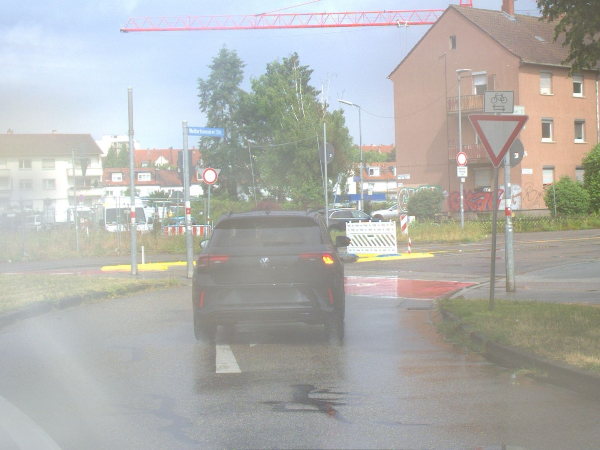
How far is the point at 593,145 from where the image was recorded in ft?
253

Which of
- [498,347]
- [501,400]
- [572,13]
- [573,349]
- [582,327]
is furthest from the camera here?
[572,13]

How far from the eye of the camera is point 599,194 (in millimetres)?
69893

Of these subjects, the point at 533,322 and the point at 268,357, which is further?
the point at 533,322

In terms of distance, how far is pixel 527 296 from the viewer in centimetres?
2156

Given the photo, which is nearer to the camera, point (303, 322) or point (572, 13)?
point (303, 322)

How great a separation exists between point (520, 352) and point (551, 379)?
119 centimetres

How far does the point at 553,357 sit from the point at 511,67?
206 ft

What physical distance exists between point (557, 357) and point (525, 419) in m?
2.98

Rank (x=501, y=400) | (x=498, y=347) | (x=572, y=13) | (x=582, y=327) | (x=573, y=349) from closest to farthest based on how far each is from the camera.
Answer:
1. (x=501, y=400)
2. (x=573, y=349)
3. (x=498, y=347)
4. (x=582, y=327)
5. (x=572, y=13)

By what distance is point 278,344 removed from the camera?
565 inches

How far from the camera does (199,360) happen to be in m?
14.2

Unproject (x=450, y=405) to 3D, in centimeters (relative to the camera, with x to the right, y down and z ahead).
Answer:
(116, 137, 985)

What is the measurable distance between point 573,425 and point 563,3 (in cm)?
783

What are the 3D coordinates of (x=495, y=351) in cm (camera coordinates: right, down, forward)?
(210, 135, 1374)

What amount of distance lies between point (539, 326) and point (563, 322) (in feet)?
3.00

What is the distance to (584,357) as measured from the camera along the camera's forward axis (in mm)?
12082

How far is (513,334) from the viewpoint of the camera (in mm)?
13729

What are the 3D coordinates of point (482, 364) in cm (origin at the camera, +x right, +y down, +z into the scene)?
(187, 142, 1315)

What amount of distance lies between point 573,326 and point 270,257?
3833 mm

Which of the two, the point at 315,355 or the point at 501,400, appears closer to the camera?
the point at 501,400

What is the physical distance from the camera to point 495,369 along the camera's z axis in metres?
13.7

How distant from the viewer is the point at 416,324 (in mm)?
14220
